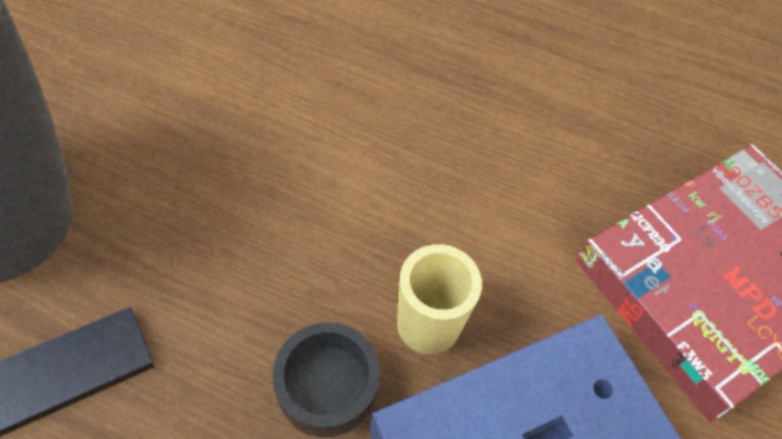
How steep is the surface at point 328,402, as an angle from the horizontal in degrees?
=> About 0 degrees.
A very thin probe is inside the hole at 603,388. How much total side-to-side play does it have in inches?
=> About 0.3 in.
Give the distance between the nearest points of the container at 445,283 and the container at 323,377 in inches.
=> About 0.7 in.
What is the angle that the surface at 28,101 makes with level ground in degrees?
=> About 88 degrees.
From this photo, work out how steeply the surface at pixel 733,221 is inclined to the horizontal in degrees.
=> About 0 degrees.
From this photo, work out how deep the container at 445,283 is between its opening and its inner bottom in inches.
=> About 1.7 in.
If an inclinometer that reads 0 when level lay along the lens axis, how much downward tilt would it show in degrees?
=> About 59 degrees.
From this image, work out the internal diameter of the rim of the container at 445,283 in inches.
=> About 1.1 in.
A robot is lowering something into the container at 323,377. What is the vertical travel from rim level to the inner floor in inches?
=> About 0.6 in.
